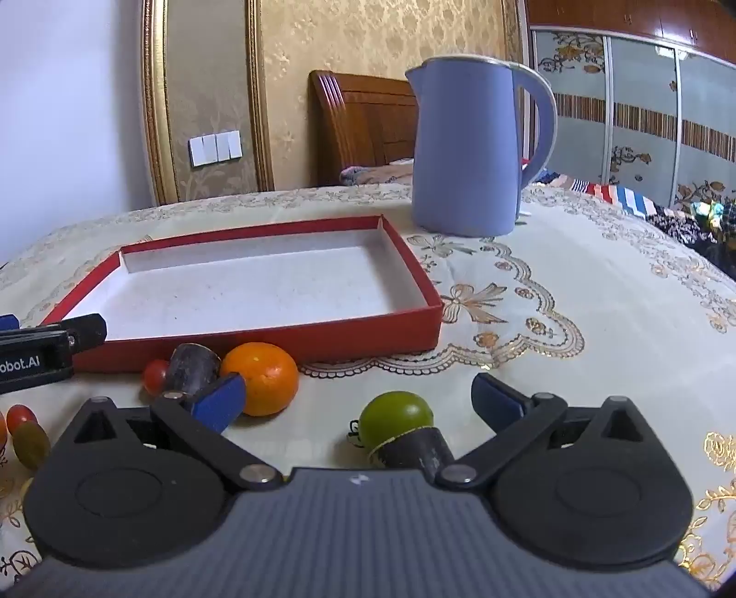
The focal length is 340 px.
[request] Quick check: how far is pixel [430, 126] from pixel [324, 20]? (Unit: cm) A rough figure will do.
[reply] Roughly 114 cm
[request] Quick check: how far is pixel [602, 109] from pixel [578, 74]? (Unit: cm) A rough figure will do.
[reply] Roughly 42 cm
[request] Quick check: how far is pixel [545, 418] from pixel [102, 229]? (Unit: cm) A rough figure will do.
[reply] Roughly 78 cm
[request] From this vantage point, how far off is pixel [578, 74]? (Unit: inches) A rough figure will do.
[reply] Roughly 91 in
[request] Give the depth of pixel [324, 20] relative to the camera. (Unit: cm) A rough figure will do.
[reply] Roughly 106 cm
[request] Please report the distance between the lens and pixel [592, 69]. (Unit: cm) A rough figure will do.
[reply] Roughly 217 cm
